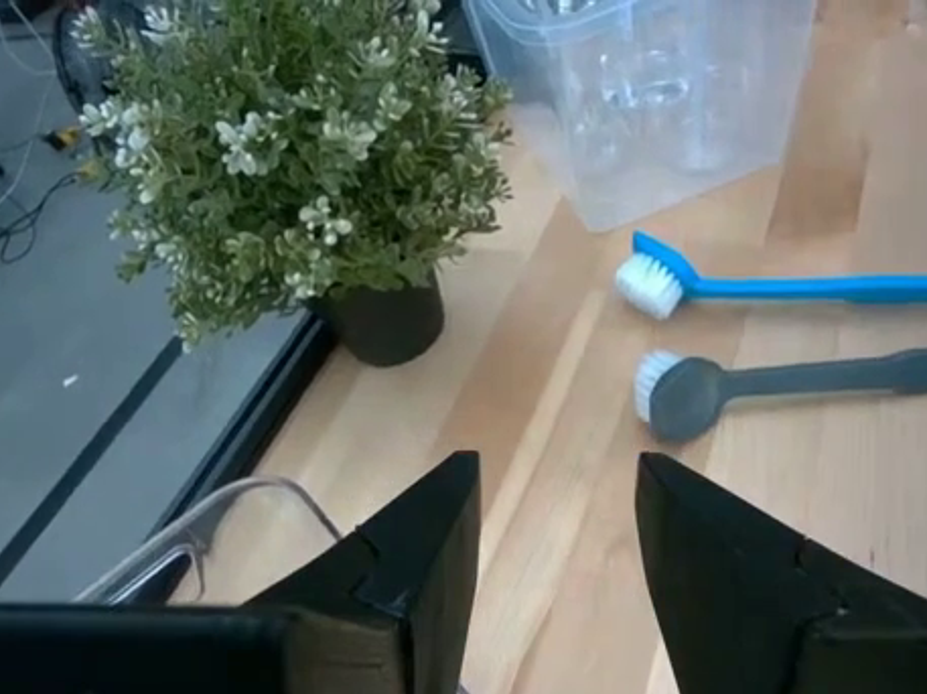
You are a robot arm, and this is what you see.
Input: tcp to the green leafy plant at (x=299, y=149) along the approach axis, how far
No need to be exact.
Output: About 18 cm
Input: left/right distance from the fingertips to the green leafy plant at (x=299, y=149)
No need to be exact.
Output: 9 cm left
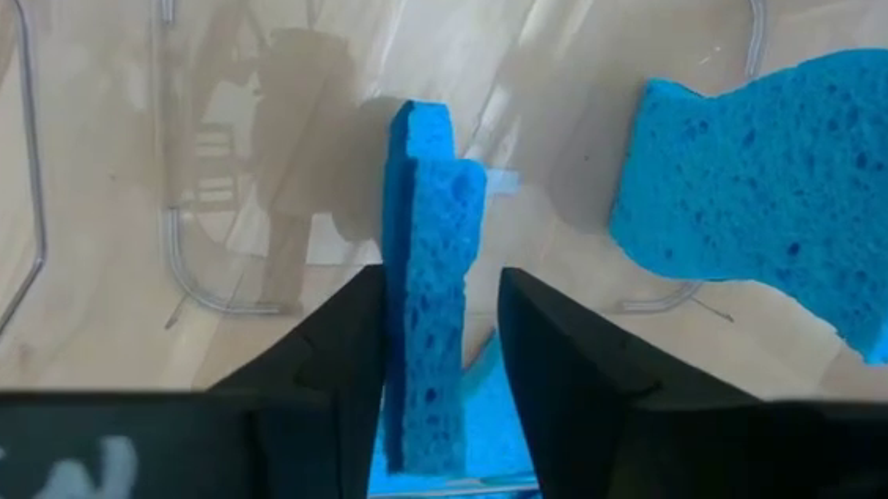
Input: tcp to the blue sponge at (x=758, y=200) along the approach axis, how far
No need to be exact.
Output: About 4 cm
Input: left/right distance from the fingertips to the blue sponge at (x=758, y=200)
No need to be exact.
Output: 9 cm right
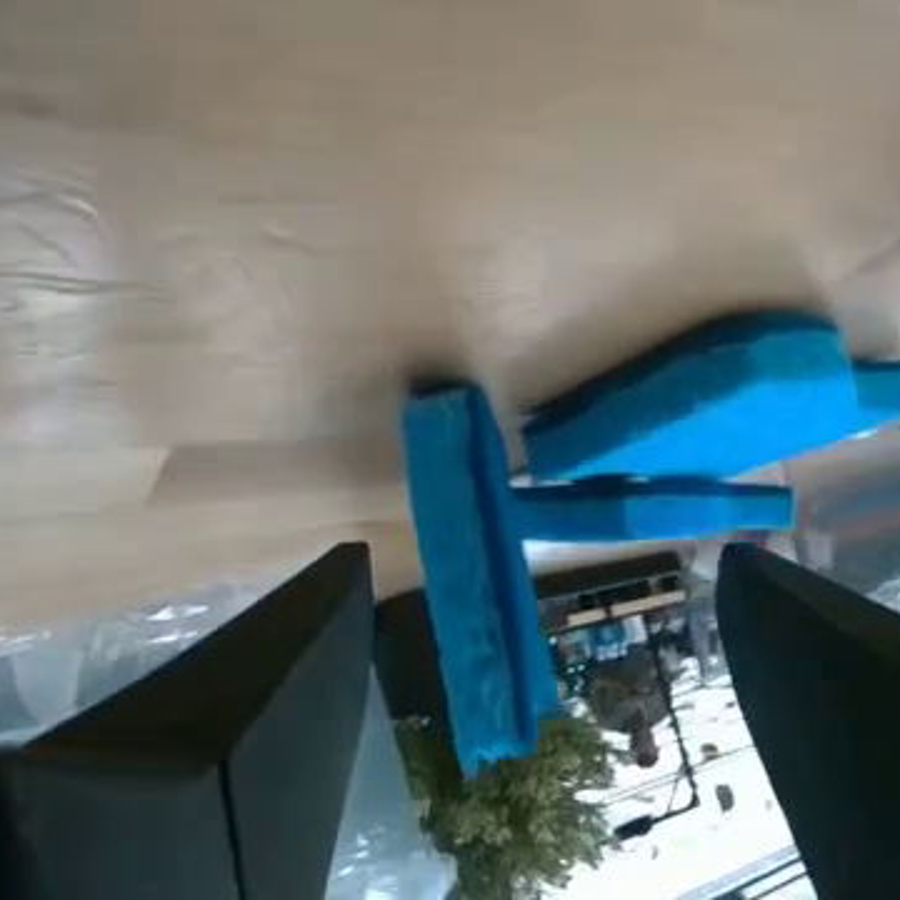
Input: tcp to the blue sponge at (x=748, y=391) along the approach axis, how far
No need to be exact.
Output: About 7 cm
Input: left/right distance from the fingertips to the blue sponge at (x=748, y=391)
No need to be exact.
Output: 5 cm right
